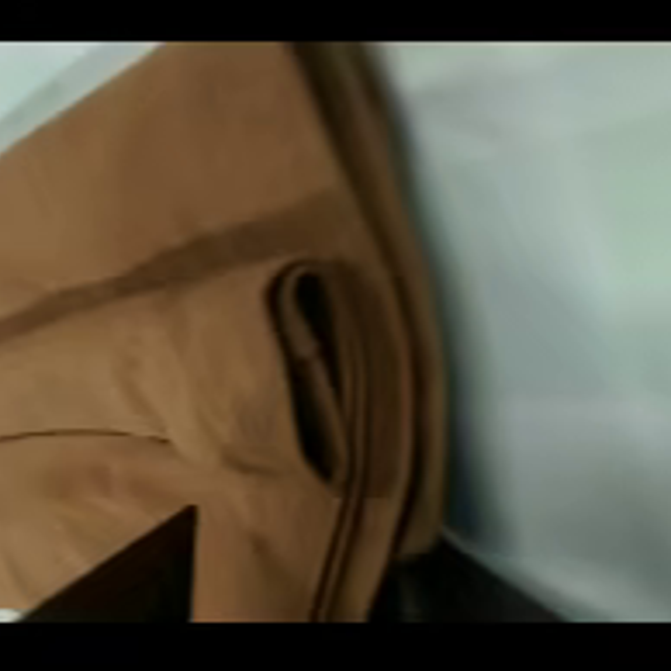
Pixel (x=230, y=188) closer than 16 inches to the lens? yes
Please give distance of pixel (x=81, y=420) from pixel (x=257, y=143). Measure in inches. Reply in plain English. That's roughly 4.1 inches.
Pixel (x=420, y=74) is it farther from camera than pixel (x=257, y=143)? no
What's the camera's distance to pixel (x=371, y=430) in inches? Reply in plain English. The camera is 6.1 inches from pixel (x=371, y=430).
What distance is pixel (x=36, y=264) from the camera at in inches? Reply in plain English. About 8.7 inches from the camera.
Is pixel (x=665, y=285) less than 10 inches out from the lens? yes
Tell me how far it is between pixel (x=665, y=285) and pixel (x=371, y=430). Measure in inches. Reply in plain English. Close to 2.3 inches.
How far is pixel (x=81, y=420) from me, looking through this camera in inches? Reply in plain English. Its depth is about 8.8 inches.
